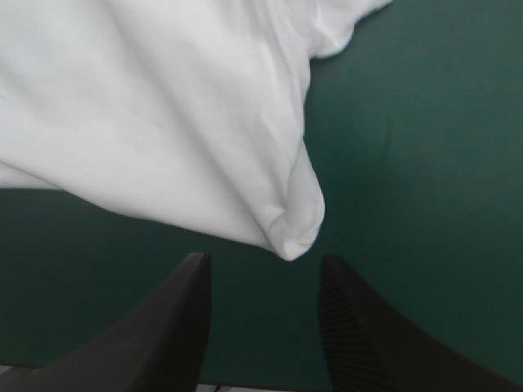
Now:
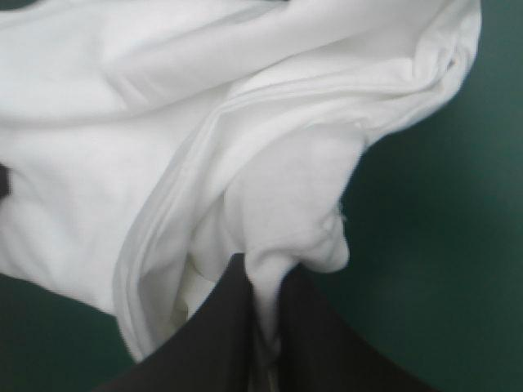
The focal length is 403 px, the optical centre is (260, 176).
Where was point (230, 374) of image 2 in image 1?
on the gripper
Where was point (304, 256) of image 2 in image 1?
moved
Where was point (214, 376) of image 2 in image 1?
on the gripper
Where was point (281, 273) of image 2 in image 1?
moved
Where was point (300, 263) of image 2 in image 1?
on the gripper
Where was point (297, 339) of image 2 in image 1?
on the gripper
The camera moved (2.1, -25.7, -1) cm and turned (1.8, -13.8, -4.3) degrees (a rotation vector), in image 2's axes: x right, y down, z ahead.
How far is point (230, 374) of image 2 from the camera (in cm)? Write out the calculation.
Same point in image 1: it moves with the camera, so can't triangulate
Depth by eye: about 6.4 cm
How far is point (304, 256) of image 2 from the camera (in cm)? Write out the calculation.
Same point in image 1: it moved, so can't triangulate
Depth by eye: about 11.1 cm
